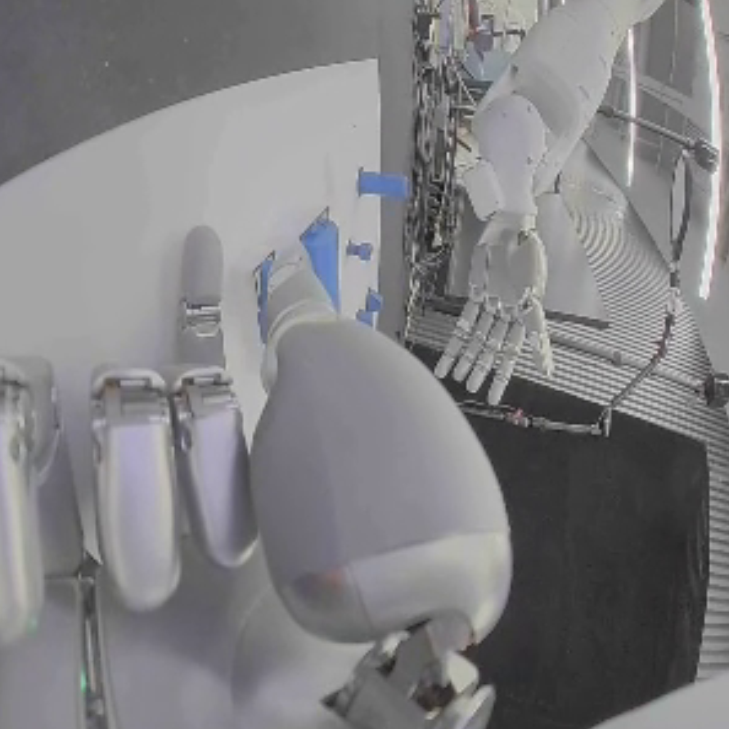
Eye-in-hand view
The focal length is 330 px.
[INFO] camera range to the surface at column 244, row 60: 12.1 centimeters.
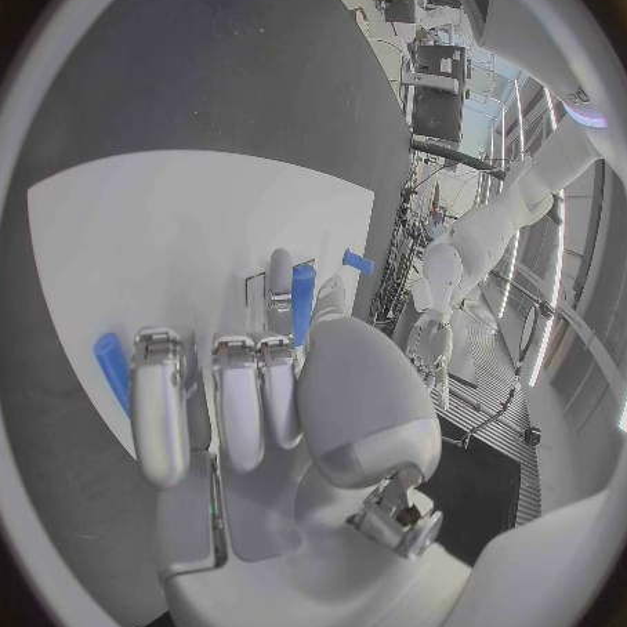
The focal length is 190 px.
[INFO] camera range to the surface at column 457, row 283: 28.3 centimeters.
